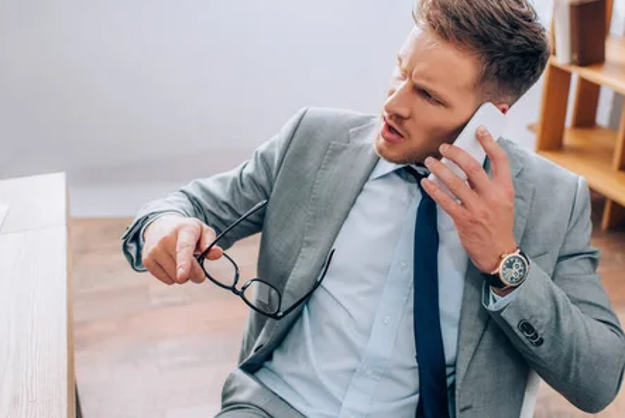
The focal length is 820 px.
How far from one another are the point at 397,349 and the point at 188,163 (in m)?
1.87

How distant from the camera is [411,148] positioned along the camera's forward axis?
1281mm

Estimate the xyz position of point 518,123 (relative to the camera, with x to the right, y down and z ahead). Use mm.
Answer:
(814, -337, 3256)

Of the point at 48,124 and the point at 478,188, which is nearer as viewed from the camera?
the point at 478,188

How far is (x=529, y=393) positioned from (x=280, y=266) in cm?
44

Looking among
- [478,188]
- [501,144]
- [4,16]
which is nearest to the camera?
[478,188]

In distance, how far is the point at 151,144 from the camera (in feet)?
9.71

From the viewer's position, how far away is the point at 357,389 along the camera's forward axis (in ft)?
4.22

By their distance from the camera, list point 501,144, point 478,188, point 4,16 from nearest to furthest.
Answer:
point 478,188
point 501,144
point 4,16

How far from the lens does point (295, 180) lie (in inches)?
53.9

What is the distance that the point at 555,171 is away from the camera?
4.33 feet

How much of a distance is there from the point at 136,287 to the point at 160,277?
4.48 ft

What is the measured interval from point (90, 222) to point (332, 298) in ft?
5.85

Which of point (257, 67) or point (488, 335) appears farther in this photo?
point (257, 67)

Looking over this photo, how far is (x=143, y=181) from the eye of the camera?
2997 millimetres

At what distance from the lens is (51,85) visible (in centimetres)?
281

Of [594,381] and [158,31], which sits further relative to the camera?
[158,31]

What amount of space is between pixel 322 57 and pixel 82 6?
0.84 meters

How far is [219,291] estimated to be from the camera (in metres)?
2.52

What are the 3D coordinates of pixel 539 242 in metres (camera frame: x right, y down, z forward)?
(0.34, 0.05, 1.24)

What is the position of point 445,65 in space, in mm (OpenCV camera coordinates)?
(198, -214, 1229)

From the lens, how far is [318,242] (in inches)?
52.0

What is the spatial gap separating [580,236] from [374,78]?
6.03ft
